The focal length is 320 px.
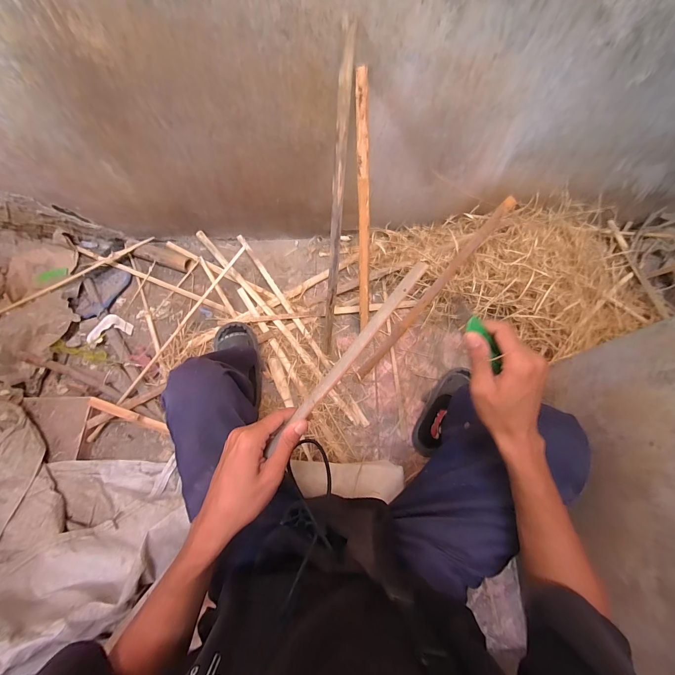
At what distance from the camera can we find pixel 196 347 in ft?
3.404

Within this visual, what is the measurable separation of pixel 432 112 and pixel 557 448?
2.529 ft

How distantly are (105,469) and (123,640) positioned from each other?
72.1cm

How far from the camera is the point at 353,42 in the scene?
1.993 feet

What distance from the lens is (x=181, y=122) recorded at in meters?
0.776

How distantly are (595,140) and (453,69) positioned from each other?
457 mm

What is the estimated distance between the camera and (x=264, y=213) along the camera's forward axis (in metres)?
1.067

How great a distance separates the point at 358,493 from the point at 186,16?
3.211 ft

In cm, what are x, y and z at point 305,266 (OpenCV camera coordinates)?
(-11.7, -25.6, 115.3)

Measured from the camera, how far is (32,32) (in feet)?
1.997

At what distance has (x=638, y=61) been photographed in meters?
0.669

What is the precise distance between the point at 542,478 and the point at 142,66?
101.0 cm

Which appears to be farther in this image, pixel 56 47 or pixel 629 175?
pixel 629 175

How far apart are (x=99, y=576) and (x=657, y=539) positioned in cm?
112.7

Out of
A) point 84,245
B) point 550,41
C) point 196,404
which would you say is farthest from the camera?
point 84,245

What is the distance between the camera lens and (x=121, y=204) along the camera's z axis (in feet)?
3.351

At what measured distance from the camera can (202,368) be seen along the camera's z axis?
50.6cm

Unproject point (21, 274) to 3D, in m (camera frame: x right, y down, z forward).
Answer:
(-1.154, -0.230, 1.167)

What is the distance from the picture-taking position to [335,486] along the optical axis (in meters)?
0.689

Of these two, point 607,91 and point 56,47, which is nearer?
point 56,47

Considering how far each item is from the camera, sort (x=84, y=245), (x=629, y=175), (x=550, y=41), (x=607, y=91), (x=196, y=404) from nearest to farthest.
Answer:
1. (x=196, y=404)
2. (x=550, y=41)
3. (x=607, y=91)
4. (x=629, y=175)
5. (x=84, y=245)

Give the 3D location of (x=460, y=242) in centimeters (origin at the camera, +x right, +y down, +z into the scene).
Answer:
(39.9, -30.6, 103.3)

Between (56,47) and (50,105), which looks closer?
(56,47)
